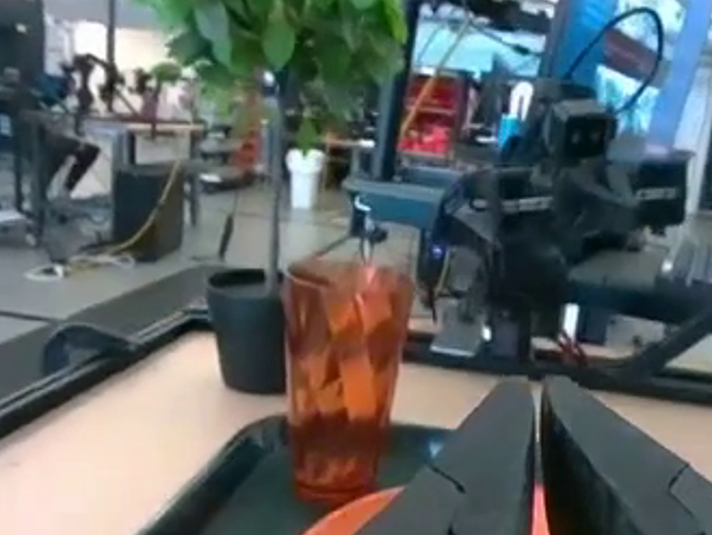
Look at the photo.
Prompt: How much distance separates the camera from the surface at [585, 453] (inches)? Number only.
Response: 2.9

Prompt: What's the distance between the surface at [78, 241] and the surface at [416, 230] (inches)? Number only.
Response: 181.5

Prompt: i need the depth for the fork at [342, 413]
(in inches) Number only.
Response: not in this picture

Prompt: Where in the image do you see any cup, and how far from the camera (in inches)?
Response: [343, 375], 19.2 inches

